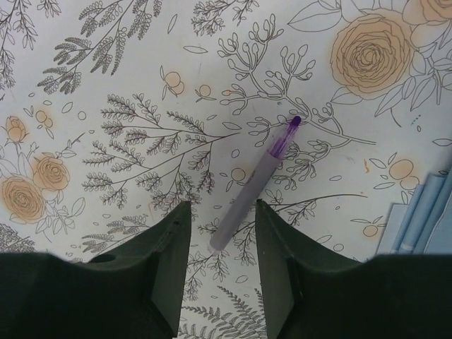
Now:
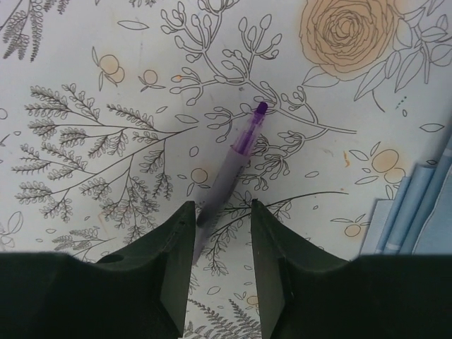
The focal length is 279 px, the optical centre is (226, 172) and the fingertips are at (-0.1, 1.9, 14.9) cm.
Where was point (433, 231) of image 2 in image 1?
[443, 233]
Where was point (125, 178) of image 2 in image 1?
[175, 173]
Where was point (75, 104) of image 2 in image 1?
[141, 110]
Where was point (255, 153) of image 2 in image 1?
[287, 157]
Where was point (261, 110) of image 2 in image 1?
[295, 123]
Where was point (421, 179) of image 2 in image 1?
[434, 187]
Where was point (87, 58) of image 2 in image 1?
[156, 74]
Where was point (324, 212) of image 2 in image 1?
[345, 212]
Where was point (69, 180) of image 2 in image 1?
[128, 173]
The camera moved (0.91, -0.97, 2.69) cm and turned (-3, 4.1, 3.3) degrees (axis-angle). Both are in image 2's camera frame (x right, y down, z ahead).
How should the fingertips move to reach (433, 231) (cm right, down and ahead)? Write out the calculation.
Same point in image 1: (443, 233)
Lens distortion: small
Without the rotation = (443, 233) rotated by (3, -4.1, -3.3) degrees = (413, 204)
Parallax in y = 204 − 231 = -27 px
Pixels from centre = 204 − 172 = 32 px
Depth = (focal length × move down − pixels from centre × move ahead) ÷ parallax = (279 × (-0.97) − 32 × 2.69) ÷ (-27) = (-270.63 − 86.08) ÷ (-27) = -356.71 ÷ (-27) = 13.2 cm
Right of the camera ≈ 10.0 cm
Down from the camera ≈ 2.8 cm
From the fingertips = (right, down, depth) − fingertips = (10.0, 2.8, 13.2) − (-0.1, 1.9, 14.9) = (10.1, 0.9, -1.7) cm
Would closing now pinch that exact spot? no
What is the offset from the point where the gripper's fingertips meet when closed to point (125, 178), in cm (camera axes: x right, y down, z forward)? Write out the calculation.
Same point in image 1: (175, 173)
Lens distortion: small
Without the rotation = (175, 173) rotated by (3, -4.1, -3.3) degrees = (154, 162)
Parallax in x = 154 − 125 = 29 px
Pixels from centre = 154 − 226 = -72 px
Depth = (focal length × move right − pixels from centre × move ahead) ÷ parallax = (279 × 0.91 − (-72) × 2.69) ÷ 29 = (253.89 − (-193.68)) ÷ 29 = 447.57 ÷ 29 = 15.4 cm
Right of the camera = (x − centre x) × depth ÷ focal length = (125 − 226) × 15.4 ÷ 279 = -5.6 cm
Down from the camera = (y − centre y) × depth ÷ focal length = (178 − 172) × 15.4 ÷ 279 = 0.3 cm
From the fingertips = (right, down, depth) − fingertips = (-5.6, 0.3, 15.4) − (-0.1, 1.9, 14.9) = (-5.5, -1.6, 0.5) cm
Would closing now pinch that exact spot? no
